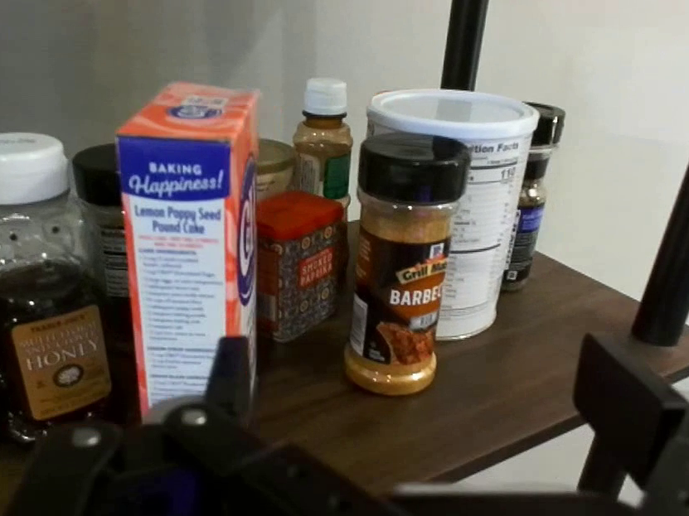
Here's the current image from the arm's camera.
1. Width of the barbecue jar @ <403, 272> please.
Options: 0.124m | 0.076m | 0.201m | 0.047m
0.047m
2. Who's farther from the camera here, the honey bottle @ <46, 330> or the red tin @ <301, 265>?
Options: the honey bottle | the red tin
the red tin
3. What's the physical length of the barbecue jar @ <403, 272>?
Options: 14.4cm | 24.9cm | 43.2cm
14.4cm
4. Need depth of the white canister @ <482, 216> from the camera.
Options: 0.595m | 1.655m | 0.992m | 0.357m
0.357m
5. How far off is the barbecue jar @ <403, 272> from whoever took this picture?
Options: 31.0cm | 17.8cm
31.0cm
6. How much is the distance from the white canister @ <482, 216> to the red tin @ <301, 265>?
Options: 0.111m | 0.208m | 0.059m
0.111m
